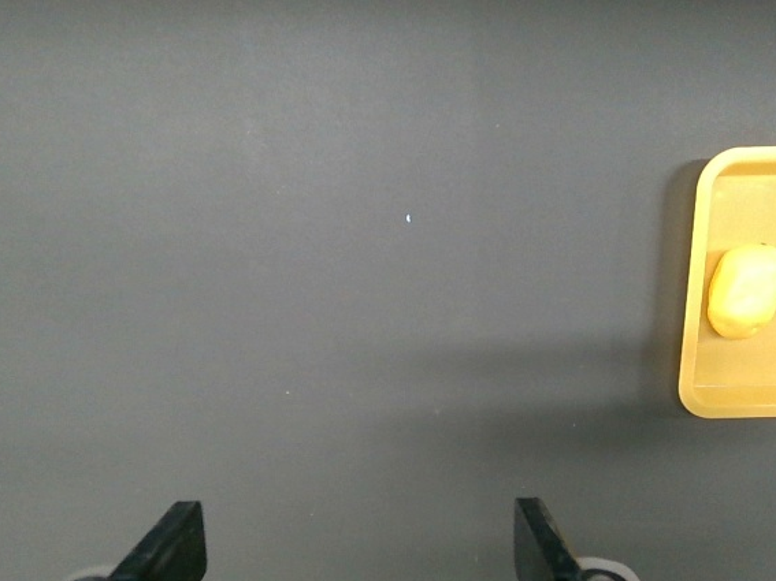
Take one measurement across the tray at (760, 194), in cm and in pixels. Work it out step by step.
Physical size ~ 26.4 cm
Edge pixels: (753, 148), (753, 416)
Size in the image = 416 - 148 = 268 px
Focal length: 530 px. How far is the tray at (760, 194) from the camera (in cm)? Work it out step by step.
Depth = focal length * physical size / size in the image = 530 * 26.4 / 268 = 52.2 cm
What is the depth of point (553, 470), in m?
0.59
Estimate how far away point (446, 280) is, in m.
0.54
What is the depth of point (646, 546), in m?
0.60
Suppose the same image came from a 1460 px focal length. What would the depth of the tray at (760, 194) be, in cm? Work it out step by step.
Depth = focal length * physical size / size in the image = 1460 * 26.4 / 268 = 143.8 cm
